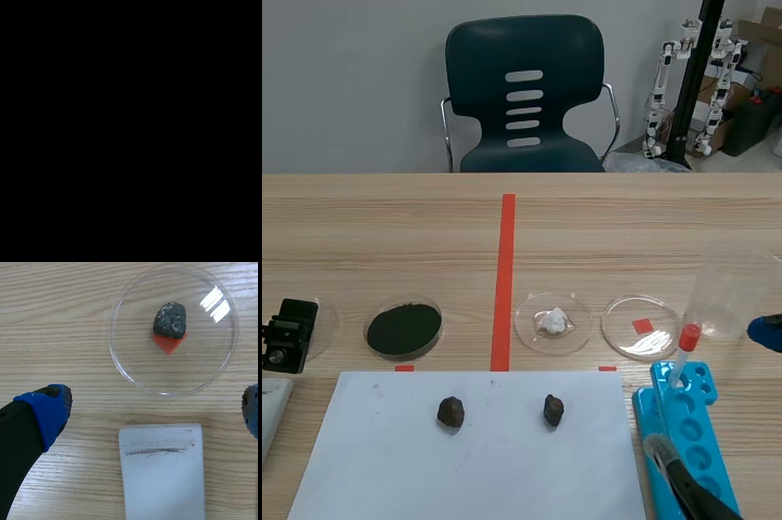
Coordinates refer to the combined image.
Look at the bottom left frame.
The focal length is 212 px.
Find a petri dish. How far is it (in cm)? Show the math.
Location: (127, 364)
Edges: (109, 329), (238, 329)
Span in pixels = 238 - 109 = 129 px
Actual span ≈ 9.6 cm
Distance = focal length · actual span / span in pixels = 212 · 9.6 / 129 = 15.8 cm
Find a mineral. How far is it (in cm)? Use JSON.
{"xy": [170, 319], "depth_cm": 14.2}
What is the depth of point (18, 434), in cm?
7.5
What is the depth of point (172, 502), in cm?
15.8
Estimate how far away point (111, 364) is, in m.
0.168
